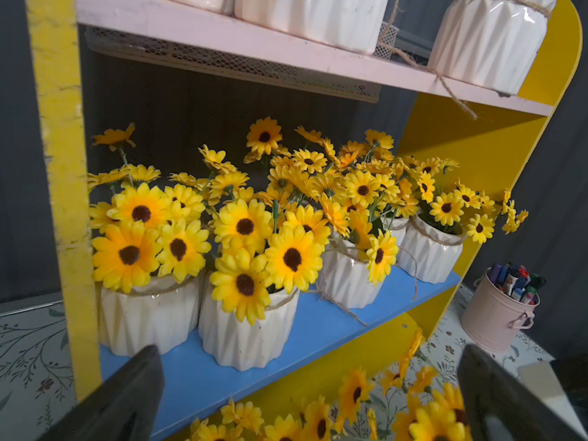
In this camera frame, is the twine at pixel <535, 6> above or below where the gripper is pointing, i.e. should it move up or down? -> up
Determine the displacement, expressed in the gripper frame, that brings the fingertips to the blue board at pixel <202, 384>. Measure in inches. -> 3.6 inches left, 6.6 inches down and 3.8 inches forward
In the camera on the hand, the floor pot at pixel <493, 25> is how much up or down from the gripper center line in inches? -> 3.4 inches up
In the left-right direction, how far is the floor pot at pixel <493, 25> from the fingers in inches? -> 6.3 inches right
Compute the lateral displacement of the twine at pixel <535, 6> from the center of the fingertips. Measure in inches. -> 7.5 inches right
